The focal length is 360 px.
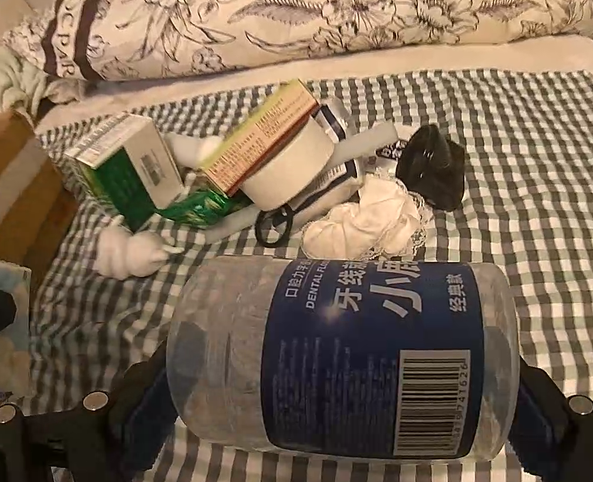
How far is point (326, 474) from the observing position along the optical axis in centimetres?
18.2

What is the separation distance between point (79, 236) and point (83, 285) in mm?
81

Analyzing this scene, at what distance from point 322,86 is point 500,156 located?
0.789ft

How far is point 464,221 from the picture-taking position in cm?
26.8

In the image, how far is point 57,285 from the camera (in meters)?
0.320

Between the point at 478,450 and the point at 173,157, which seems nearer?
the point at 478,450

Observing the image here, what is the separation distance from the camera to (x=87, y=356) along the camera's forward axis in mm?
261

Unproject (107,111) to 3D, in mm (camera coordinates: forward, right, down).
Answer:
(563, -348, -227)

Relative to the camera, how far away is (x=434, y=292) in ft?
0.277

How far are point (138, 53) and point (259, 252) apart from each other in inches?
16.47

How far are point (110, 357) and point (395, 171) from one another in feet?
0.974

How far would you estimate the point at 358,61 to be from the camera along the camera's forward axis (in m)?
0.468

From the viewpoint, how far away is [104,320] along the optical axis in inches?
11.02

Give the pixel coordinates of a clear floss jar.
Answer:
[340, 354]

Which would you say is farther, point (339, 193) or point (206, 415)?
point (339, 193)

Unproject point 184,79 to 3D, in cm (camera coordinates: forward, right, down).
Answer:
(54.8, -19.6, -26.7)

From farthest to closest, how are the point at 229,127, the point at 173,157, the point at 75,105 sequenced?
1. the point at 75,105
2. the point at 229,127
3. the point at 173,157

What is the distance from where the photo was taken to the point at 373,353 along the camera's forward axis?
7.8cm
